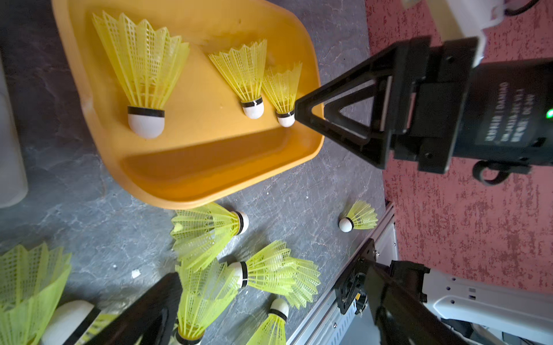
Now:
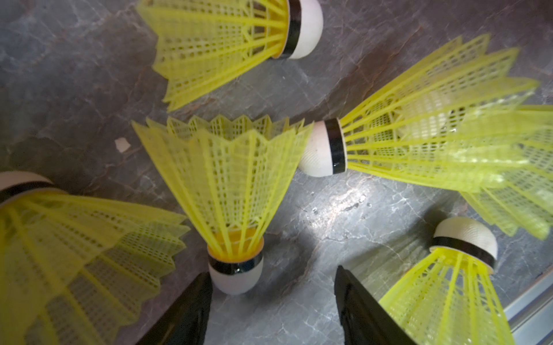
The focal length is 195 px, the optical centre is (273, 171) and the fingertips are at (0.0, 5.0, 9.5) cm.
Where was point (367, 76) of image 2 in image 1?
[257, 236]
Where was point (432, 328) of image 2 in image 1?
out of view
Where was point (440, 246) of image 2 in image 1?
[271, 313]
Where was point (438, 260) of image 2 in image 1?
[270, 320]
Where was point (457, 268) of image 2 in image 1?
[275, 323]
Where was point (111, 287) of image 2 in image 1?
out of view
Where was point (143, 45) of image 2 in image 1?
[165, 218]
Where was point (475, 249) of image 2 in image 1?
[281, 314]
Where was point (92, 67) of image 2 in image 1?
[131, 229]
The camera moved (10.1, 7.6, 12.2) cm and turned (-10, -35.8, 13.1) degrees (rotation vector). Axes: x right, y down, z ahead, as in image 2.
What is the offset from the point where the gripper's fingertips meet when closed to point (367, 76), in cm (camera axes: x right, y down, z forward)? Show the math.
Match in image 1: (257, 236)
Lens distortion: small, but non-square pixels can throw off triangulation
Depth by eye ≈ 11.6 cm
Right of the camera ≈ 5.6 cm
Down from the camera ≈ -5.3 cm
Offset = (right, down, depth) - fingertips = (5.6, -5.3, 11.6) - (0.0, 5.0, 9.5) = (5.6, -10.3, 2.1) cm
Between the fingers? no
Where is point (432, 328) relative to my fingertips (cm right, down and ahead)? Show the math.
Match in image 1: out of view, so can't triangulate
Depth by eye ≈ 8.3 cm
Right of the camera ≈ 6.8 cm
Down from the camera ≈ 6.4 cm
Offset = (right, down, depth) - fingertips = (6.8, 6.4, 8.3) - (0.0, 5.0, 9.5) = (6.8, 1.4, -1.2) cm
Between the fingers? no
